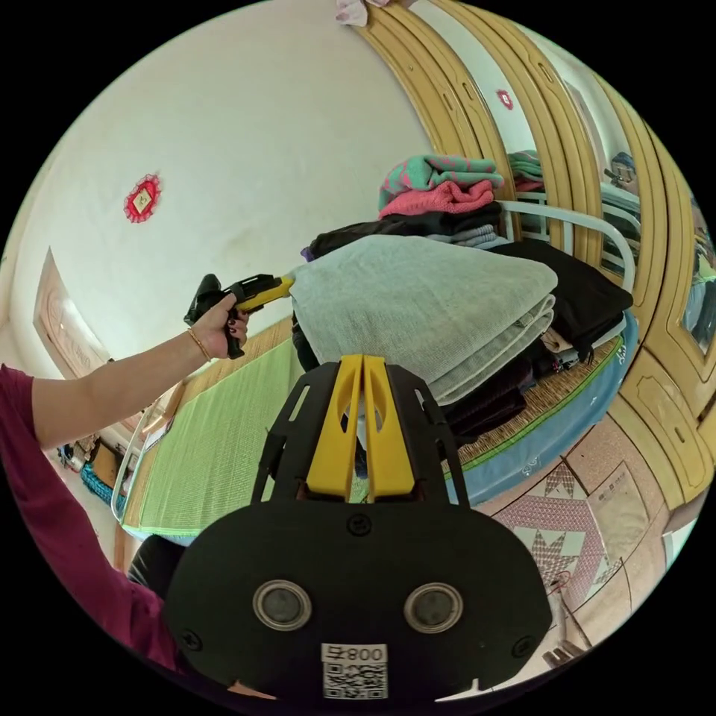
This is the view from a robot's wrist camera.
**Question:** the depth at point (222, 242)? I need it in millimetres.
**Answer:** approx. 940 millimetres

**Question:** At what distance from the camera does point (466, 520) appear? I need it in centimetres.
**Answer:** approx. 4.4 centimetres

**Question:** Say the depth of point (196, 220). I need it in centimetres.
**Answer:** approx. 81.3 centimetres

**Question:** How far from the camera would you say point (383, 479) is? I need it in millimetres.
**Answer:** approx. 63 millimetres

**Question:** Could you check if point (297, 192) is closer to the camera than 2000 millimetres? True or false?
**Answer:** true

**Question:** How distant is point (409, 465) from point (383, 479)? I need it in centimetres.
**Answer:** approx. 1.0 centimetres

